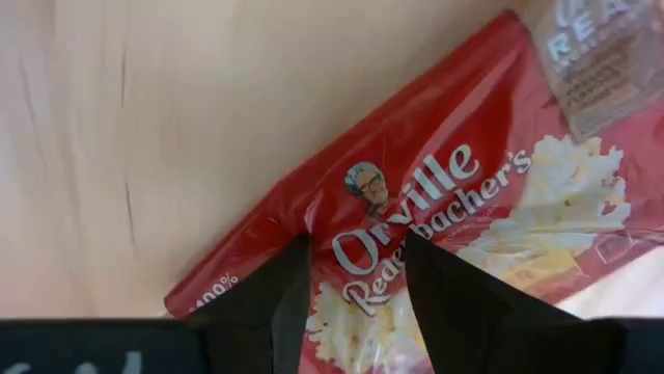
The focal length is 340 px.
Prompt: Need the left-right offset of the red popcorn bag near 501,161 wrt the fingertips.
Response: Close to 3.9 cm right.

